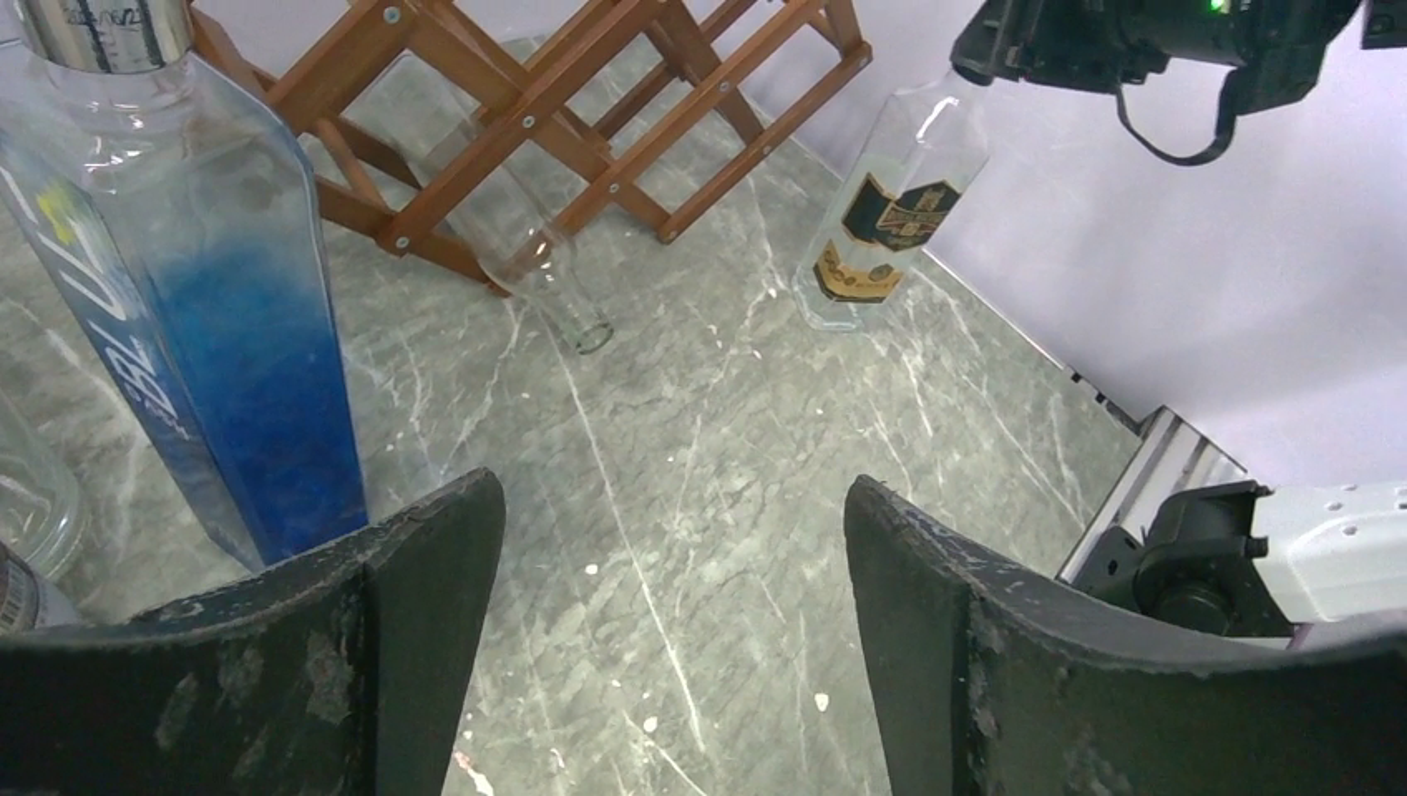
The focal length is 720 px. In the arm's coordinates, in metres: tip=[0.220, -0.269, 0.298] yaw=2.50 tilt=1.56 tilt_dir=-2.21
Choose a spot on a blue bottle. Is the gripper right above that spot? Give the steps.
Blue bottle: at (153, 165)
Going straight down, the gripper lands at: (522, 768)
Offset right in the image: about -0.135 m
Offset up in the image: about 0.077 m
Image right, in the arm's axes = (cos(yaw), sin(yaw)) = (cos(2.50), sin(2.50)) = (-0.801, 0.598)
Image up, in the arm's axes = (-sin(yaw), cos(yaw)) = (-0.598, -0.801)
Move = offset right * image right + offset up * image up = -0.135 * (-0.801, 0.598) + 0.077 * (-0.598, -0.801) = (0.062, -0.142) m
Goal = tip + move = (0.220, -0.269) + (0.062, -0.142) = (0.282, -0.411) m
Length of the move = sqrt(0.062^2 + (-0.142)^2) = 0.155 m
Lined up (within 0.02 m)? 0.155 >= 0.02, so no
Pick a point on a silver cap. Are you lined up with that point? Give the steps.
Silver cap: at (115, 37)
Going straight down, the gripper lands at: (522, 768)
Offset right in the image: about -0.139 m
Offset up in the image: about 0.086 m
Image right, in the arm's axes = (cos(yaw), sin(yaw)) = (cos(2.50), sin(2.50)) = (-0.801, 0.598)
Image up, in the arm's axes = (-sin(yaw), cos(yaw)) = (-0.598, -0.801)
Move = offset right * image right + offset up * image up = -0.139 * (-0.801, 0.598) + 0.086 * (-0.598, -0.801) = (0.060, -0.152) m
Goal = tip + move = (0.220, -0.269) + (0.060, -0.152) = (0.280, -0.421) m
Length of the move = sqrt(0.060^2 + (-0.152)^2) = 0.163 m
Lined up (within 0.02 m)? 0.163 >= 0.02, so no
